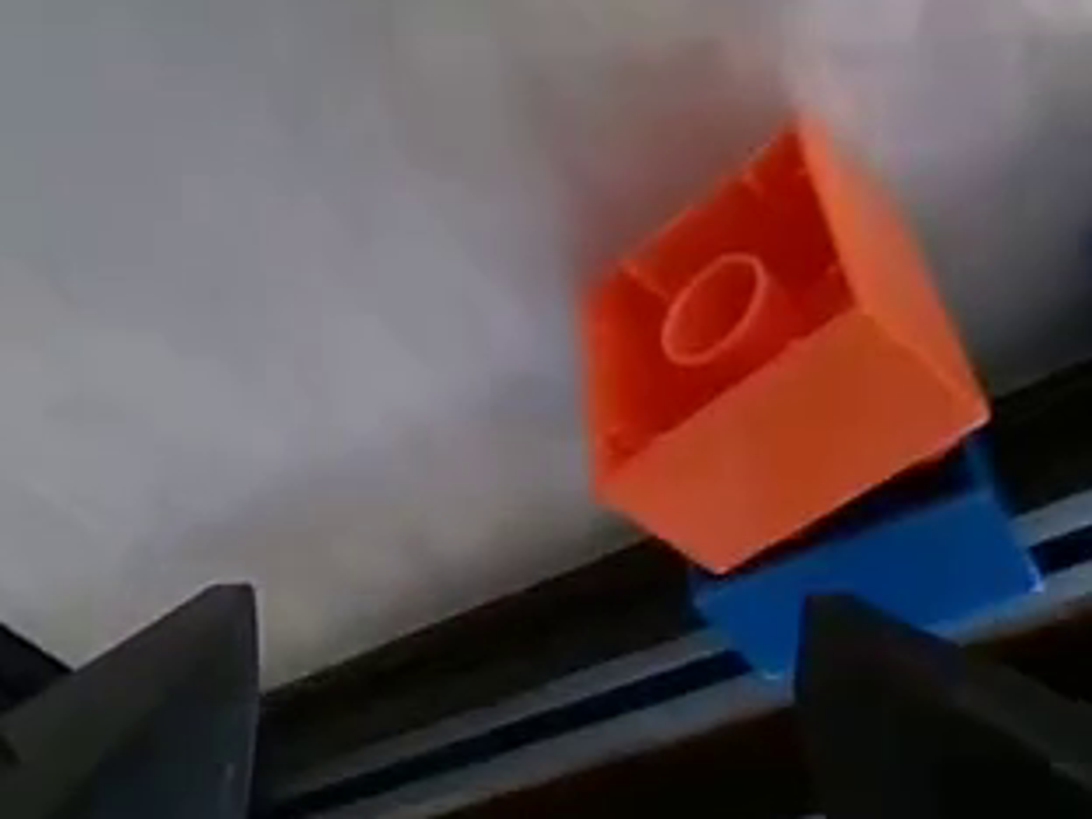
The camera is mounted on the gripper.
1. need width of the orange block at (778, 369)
Approx. 4.0cm.
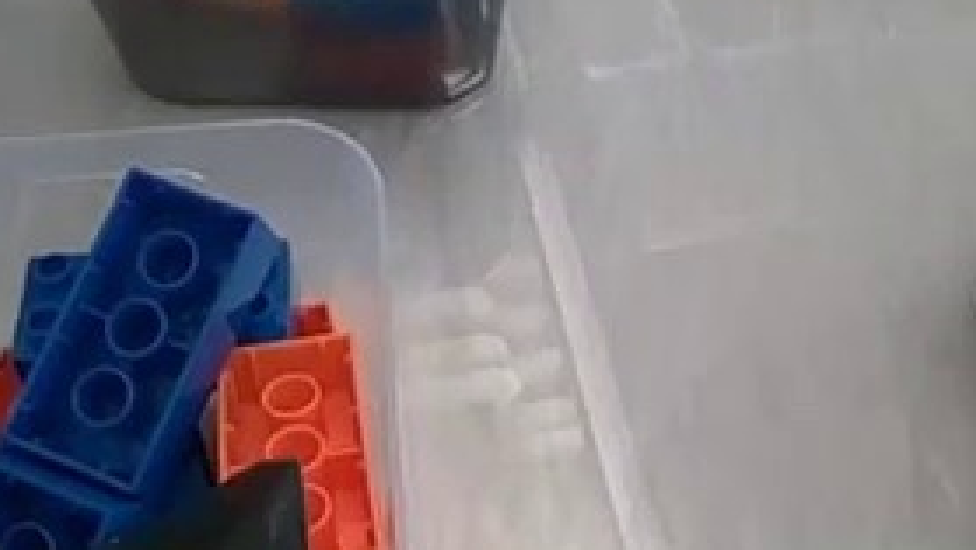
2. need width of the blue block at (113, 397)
Approx. 3.6cm.
